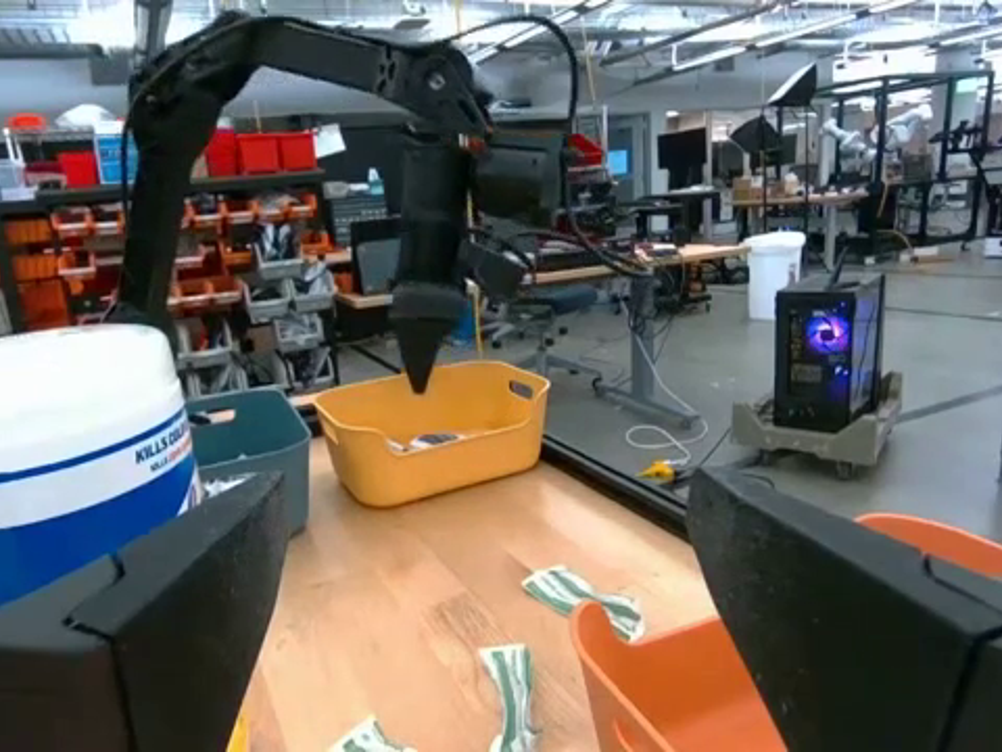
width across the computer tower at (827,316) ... 15 in
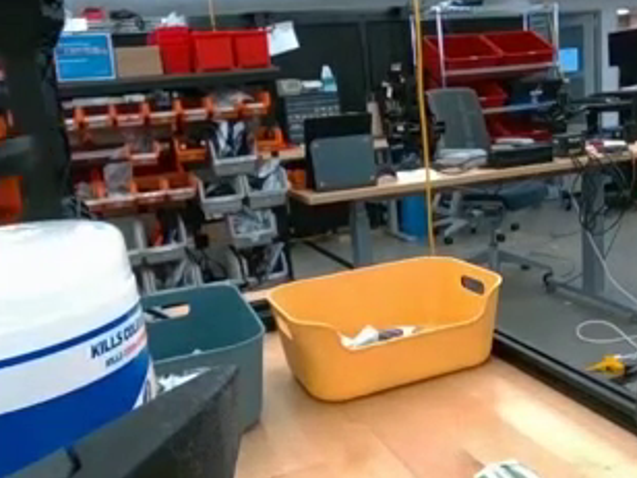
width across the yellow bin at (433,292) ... 8 in
